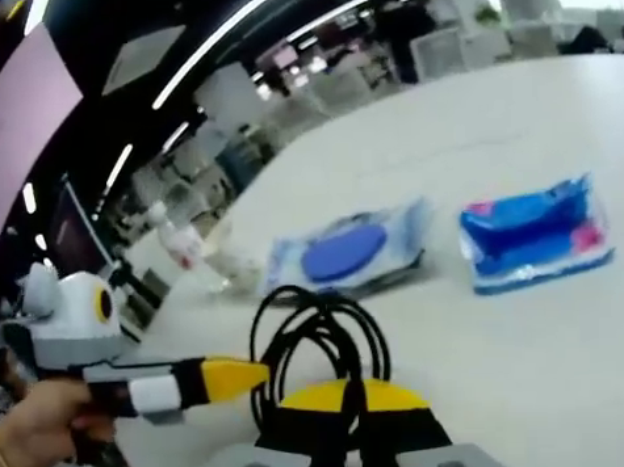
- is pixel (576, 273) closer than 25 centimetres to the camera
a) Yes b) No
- a
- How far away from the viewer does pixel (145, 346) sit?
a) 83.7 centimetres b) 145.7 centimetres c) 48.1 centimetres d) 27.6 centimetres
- c
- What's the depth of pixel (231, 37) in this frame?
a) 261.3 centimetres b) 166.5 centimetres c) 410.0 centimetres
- c
